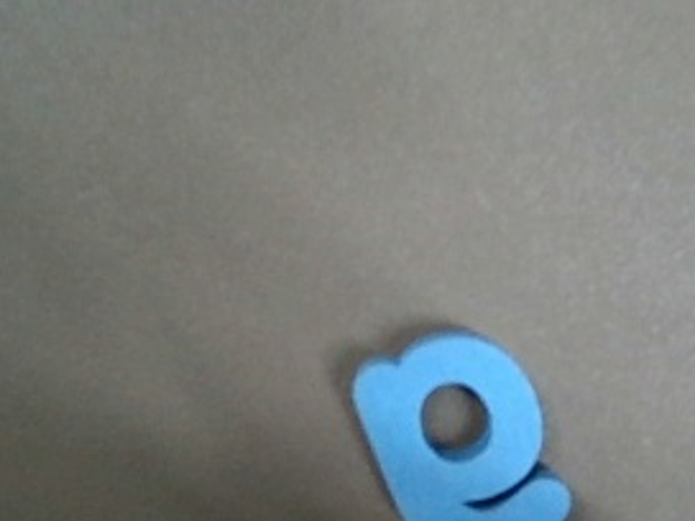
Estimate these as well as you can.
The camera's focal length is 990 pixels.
Can you tell how far pixel (642, 121) is from the camera?
Answer:
13.6 centimetres.
I want to know how far pixel (261, 448) is from the camera.
Answer:
14.3 centimetres.
Find the distance between pixel (668, 195) and the camera.
Answer:
13.7 centimetres.
Give the depth of pixel (693, 300) relative to the camera.
Answer:
13.9 centimetres.
depth from camera for pixel (52, 90)
Answer:
13.8 centimetres.
Depth to pixel (75, 369), please.
Answer:
14.2 centimetres.
What's the depth to pixel (384, 243)?
Answer:
13.9 centimetres.
Can you measure pixel (261, 448) to pixel (75, 369)?
Answer:
2.8 centimetres.
